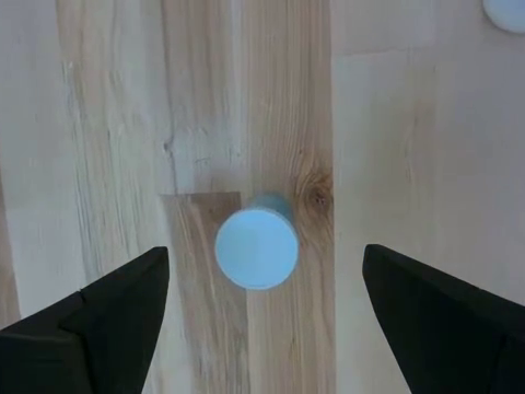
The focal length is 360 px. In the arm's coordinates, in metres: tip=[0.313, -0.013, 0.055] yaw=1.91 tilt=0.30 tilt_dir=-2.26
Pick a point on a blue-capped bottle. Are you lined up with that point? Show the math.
Blue-capped bottle: pixel (257, 248)
Where the gripper would land: (266, 261)
Offset right in the image ≈ -0.003 m
Offset up in the image ≈ 0.004 m
Image right, in the arm's axes = (cos(yaw), sin(yaw)) = (cos(1.91), sin(1.91)) = (-0.333, 0.943)
Image up, in the arm's axes = (-sin(yaw), cos(yaw)) = (-0.943, -0.333)
Move = offset right × image right + offset up × image up = -0.003 × (-0.333, 0.943) + 0.004 × (-0.943, -0.333) = (-0.003, -0.004) m
Goal = tip + move = (0.313, -0.013) + (-0.003, -0.004) = (0.310, -0.017) m
Distance to move = √((-0.003)² + (-0.004)²) = 0.005 m
Lined up (within 0.02 m)? 0.005 < 0.02, so yes
